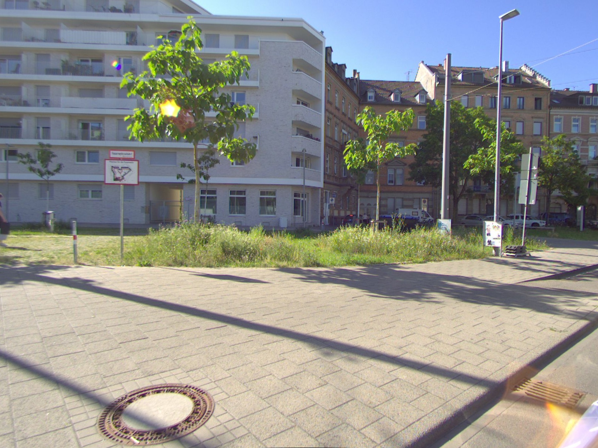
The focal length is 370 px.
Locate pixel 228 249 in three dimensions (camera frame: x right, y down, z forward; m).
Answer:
(-1.88, 0.64, 9.96)

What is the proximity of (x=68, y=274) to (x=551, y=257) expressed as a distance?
1461cm

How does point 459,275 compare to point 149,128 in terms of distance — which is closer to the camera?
point 459,275

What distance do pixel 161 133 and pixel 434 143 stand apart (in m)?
27.1

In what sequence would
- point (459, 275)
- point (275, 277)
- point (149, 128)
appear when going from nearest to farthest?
point (275, 277) < point (459, 275) < point (149, 128)

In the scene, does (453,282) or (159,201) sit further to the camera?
(159,201)

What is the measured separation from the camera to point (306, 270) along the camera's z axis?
8.40 metres

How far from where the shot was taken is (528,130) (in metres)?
49.7

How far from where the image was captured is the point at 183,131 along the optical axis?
9.70 meters

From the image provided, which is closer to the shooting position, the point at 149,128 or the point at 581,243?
the point at 149,128

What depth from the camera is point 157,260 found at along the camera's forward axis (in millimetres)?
9294

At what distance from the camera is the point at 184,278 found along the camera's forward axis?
279 inches

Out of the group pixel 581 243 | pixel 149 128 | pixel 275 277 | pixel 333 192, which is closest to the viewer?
pixel 275 277

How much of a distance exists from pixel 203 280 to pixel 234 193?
93.1 ft

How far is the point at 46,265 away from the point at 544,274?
11.9m

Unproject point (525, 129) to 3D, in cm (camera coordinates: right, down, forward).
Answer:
(3090, -1244, 4975)

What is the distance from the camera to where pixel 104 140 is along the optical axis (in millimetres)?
33471

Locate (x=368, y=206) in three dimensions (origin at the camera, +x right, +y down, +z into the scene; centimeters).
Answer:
(939, -228, 4976)

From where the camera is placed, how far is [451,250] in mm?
12548

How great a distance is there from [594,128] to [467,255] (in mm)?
53189

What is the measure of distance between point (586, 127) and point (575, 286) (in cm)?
5540

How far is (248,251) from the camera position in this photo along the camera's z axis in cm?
1022

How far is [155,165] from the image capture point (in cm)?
3395
